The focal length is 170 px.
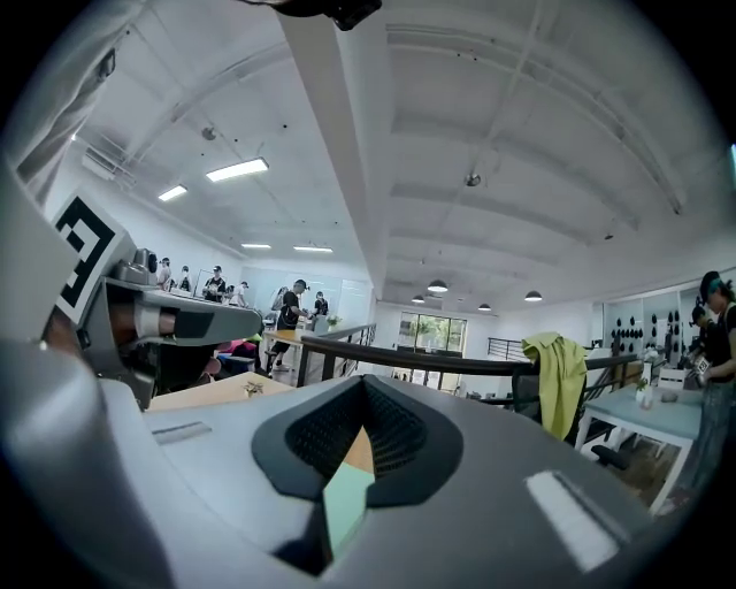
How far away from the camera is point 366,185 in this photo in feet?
4.068

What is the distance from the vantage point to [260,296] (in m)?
5.098

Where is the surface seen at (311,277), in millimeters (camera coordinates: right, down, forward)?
(-1727, -376, 5217)

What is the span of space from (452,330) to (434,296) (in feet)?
5.393

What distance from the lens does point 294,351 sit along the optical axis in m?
3.098

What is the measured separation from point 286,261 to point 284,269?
0.915ft

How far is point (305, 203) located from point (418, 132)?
292.4 centimetres

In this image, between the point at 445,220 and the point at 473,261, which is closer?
the point at 445,220

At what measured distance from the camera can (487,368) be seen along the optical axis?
76.8cm

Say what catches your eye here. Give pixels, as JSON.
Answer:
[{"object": "sheet", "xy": [342, 506]}]

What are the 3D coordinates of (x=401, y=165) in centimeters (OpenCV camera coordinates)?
(57.3, -203.2, 242.9)

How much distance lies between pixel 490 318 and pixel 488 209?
17.813ft

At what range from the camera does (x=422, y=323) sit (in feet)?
22.377

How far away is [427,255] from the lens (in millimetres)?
5310

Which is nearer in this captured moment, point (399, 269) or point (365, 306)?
point (365, 306)

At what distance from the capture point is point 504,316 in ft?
20.423

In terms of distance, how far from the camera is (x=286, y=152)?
7.634ft

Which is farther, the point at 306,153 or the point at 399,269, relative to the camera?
the point at 399,269
